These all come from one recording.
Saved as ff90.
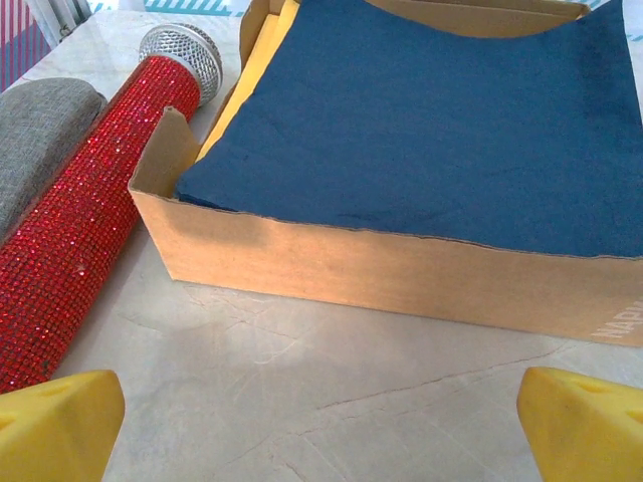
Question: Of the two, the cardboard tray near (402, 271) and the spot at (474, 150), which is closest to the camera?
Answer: the cardboard tray near (402, 271)

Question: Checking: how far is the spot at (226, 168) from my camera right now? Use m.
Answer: roughly 0.177 m

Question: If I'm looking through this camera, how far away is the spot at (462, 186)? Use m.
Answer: roughly 0.173 m

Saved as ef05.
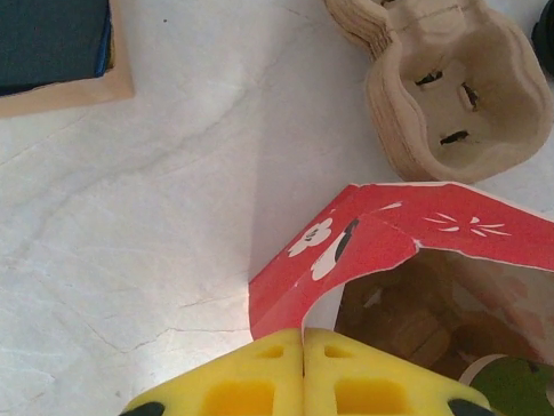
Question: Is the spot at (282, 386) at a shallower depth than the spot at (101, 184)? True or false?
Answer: true

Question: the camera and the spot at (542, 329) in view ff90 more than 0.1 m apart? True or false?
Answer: true

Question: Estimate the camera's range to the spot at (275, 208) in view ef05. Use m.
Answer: roughly 0.342 m

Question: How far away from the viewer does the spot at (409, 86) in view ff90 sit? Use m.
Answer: roughly 0.224 m

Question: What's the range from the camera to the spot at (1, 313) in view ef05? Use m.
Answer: roughly 0.318 m

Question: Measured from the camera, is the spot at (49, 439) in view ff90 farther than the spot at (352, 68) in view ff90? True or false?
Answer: false

